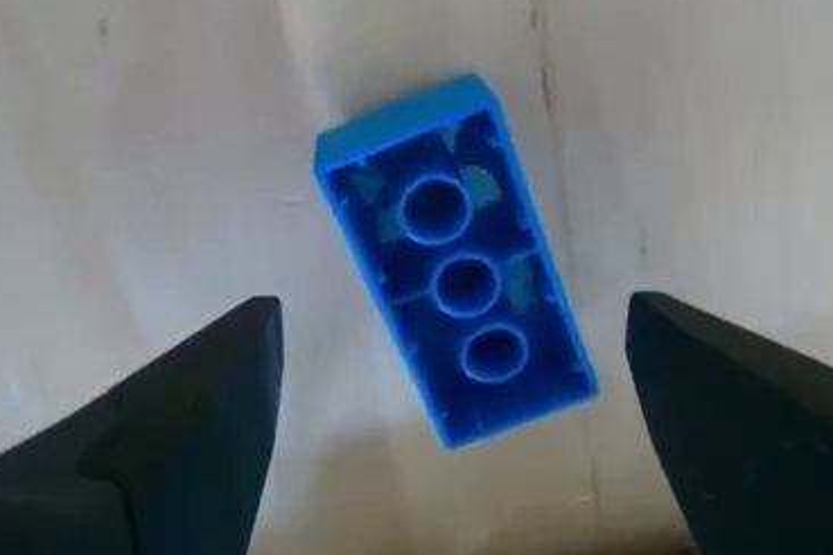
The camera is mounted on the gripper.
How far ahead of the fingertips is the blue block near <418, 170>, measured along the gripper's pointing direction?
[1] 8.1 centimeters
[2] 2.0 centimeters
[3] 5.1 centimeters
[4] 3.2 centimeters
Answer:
[4] 3.2 centimeters
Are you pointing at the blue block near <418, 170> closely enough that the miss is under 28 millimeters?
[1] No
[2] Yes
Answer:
[2] Yes
